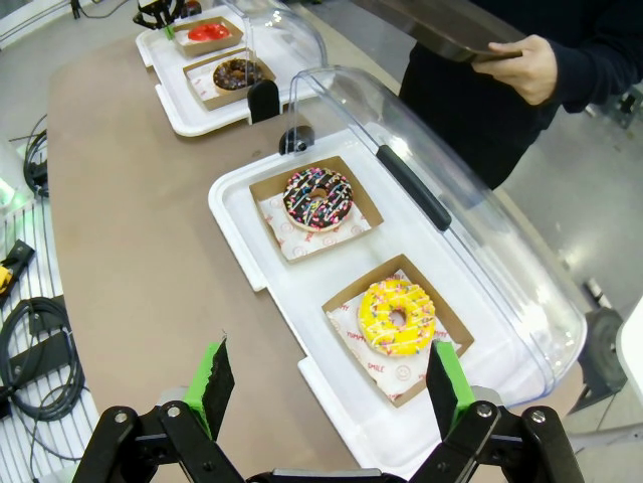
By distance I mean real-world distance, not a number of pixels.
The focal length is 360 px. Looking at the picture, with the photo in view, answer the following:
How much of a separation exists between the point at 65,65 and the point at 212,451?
3.355 ft

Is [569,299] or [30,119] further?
[30,119]

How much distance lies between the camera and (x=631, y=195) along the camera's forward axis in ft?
6.22

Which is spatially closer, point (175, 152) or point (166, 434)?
point (166, 434)

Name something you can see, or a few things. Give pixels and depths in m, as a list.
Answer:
- yellow donut (397, 317): 0.420 m

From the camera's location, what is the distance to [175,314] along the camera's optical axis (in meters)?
0.43

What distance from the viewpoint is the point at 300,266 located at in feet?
1.52

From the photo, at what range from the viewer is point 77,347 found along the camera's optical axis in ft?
1.29

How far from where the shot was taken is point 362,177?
0.54 m

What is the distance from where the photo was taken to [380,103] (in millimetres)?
369

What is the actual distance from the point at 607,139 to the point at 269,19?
293.7cm

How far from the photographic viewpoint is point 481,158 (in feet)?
2.09

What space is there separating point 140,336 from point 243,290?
0.15 meters

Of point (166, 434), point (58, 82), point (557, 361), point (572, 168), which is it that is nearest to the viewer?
point (166, 434)

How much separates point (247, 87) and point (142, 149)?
21.4 centimetres

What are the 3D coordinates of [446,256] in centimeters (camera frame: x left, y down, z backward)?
(-17.4, 0.9, -48.8)

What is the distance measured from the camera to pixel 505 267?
0.28m

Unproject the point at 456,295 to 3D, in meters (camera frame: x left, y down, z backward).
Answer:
(-0.179, 0.061, -0.461)
